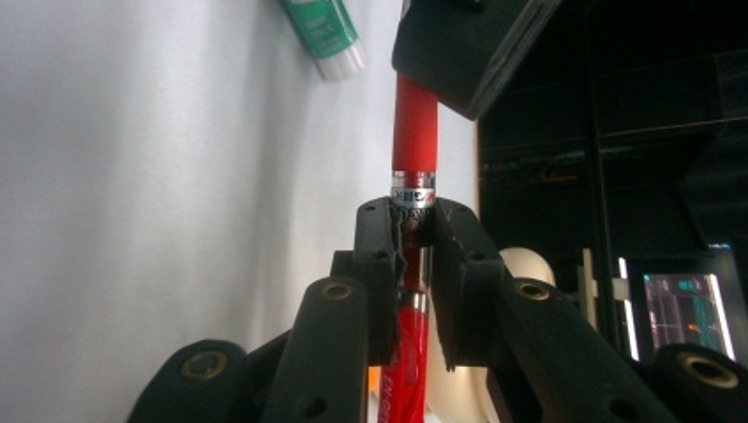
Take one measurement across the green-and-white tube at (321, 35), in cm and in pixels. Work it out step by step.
Physical size ≈ 2.6 cm
Opposite edges: (304, 44), (351, 20)
Size in pixels = √((351 − 304)² + (44 − 20)²) = 53 px
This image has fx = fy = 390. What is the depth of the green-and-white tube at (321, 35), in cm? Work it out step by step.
Distance from the camera = focal length × physical size ÷ size in pixels = 390 × 2.6 ÷ 53 = 19.1 cm
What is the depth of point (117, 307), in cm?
11.1
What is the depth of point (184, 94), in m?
0.133
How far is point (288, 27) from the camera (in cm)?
18.4
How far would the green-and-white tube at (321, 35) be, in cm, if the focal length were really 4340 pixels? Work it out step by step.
Distance from the camera = focal length × physical size ÷ size in pixels = 4340 × 2.6 ÷ 53 = 212.9 cm
